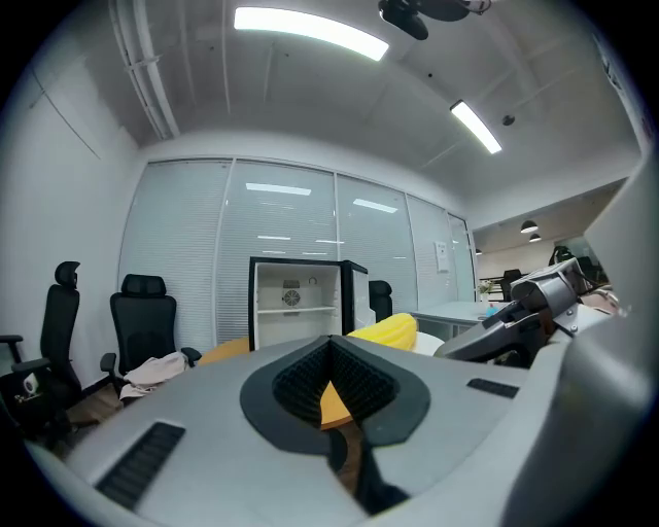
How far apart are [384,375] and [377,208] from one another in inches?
73.05

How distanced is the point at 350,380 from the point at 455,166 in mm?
3806

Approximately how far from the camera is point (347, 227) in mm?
1520

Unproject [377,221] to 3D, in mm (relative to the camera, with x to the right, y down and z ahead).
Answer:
(541, -444, 1673)

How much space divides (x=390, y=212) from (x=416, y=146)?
1708 mm

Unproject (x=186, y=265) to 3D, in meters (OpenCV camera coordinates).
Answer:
(-1.109, 0.030, 0.961)

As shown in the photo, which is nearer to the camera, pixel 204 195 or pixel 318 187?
pixel 204 195

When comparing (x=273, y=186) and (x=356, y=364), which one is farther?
(x=273, y=186)

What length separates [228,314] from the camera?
1.023 meters

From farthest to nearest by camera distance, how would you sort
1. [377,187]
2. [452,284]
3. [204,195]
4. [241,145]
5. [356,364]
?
[452,284], [377,187], [241,145], [204,195], [356,364]

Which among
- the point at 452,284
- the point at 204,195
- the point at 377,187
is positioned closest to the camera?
the point at 204,195

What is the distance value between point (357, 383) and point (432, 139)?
3.332 meters

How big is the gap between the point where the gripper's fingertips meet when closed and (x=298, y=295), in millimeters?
721

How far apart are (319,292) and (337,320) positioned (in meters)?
0.216

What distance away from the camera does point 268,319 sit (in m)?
0.716

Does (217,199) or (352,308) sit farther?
(217,199)

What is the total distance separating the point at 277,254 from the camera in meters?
1.234

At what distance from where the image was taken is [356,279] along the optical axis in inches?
28.75

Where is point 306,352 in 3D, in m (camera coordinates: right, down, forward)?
(-0.013, 0.054, 0.083)

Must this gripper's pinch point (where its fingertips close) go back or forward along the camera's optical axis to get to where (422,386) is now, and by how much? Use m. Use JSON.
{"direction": "back", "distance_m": 0.063}

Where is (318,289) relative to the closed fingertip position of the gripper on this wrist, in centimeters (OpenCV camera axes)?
(-6.6, 10.5, 73.9)

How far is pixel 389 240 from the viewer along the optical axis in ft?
5.569

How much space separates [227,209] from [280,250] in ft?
1.930

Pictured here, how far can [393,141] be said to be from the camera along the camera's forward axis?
2.099 m

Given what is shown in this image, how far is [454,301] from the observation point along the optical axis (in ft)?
6.715

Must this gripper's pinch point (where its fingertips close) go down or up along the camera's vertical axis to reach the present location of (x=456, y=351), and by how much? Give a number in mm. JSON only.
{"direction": "down", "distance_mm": 27}

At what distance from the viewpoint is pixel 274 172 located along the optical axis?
1341 mm
